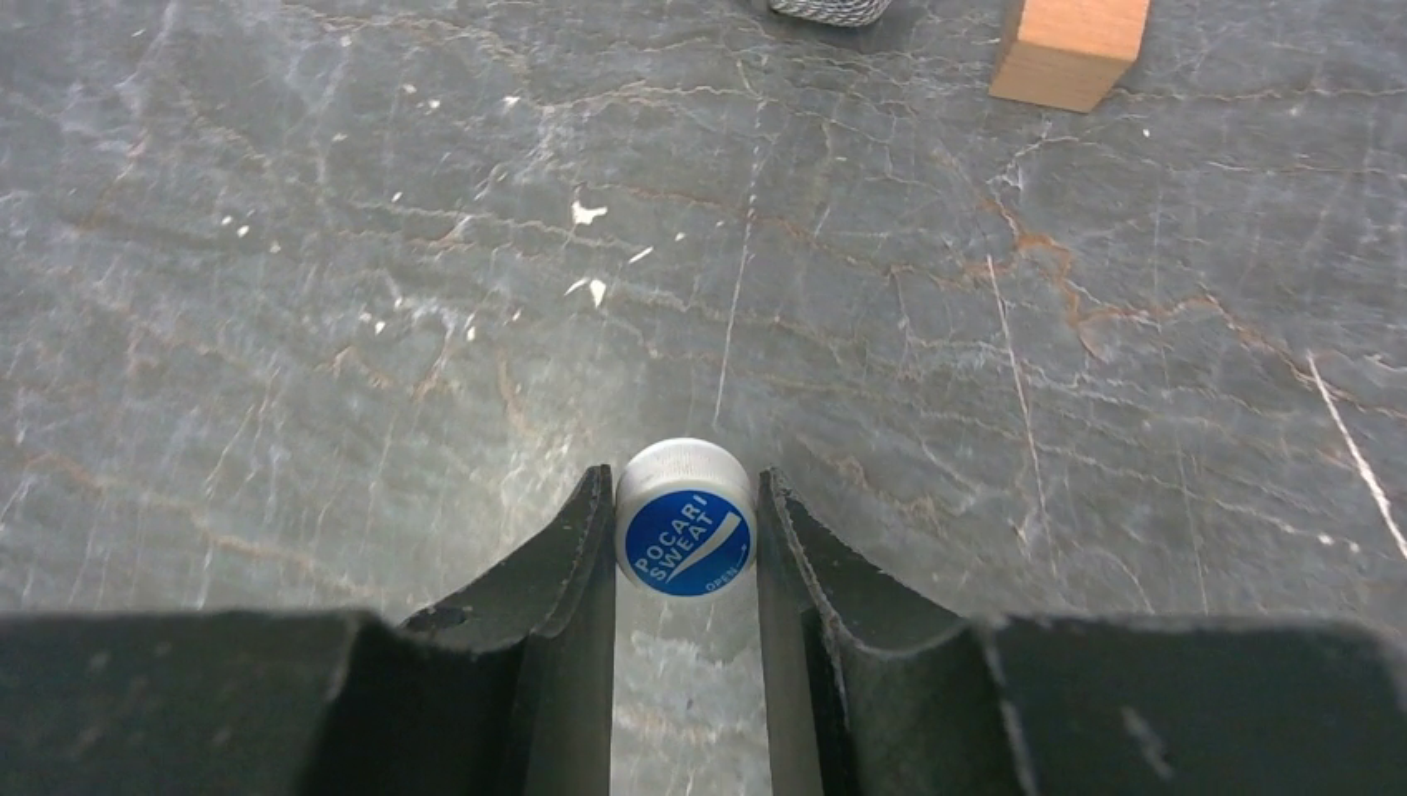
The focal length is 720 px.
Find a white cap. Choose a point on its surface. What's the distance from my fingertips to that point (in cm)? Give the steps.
Where the fingertips would meet: pixel (692, 481), depth ≈ 15.0 cm
White cap: pixel (686, 518), depth ≈ 13.1 cm
Ahead = object depth - fingertip depth = 13.1 - 15.0 = -1.9 cm
Right of the fingertips ≈ -0.1 cm
Down from the fingertips ≈ 0.5 cm
Distance = √(ahead² + right² + down²) = √((-1.9)² + (-0.1)² + 0.5²) = 2.0 cm
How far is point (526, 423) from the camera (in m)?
0.220
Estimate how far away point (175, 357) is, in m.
0.237
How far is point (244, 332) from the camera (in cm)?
23.4
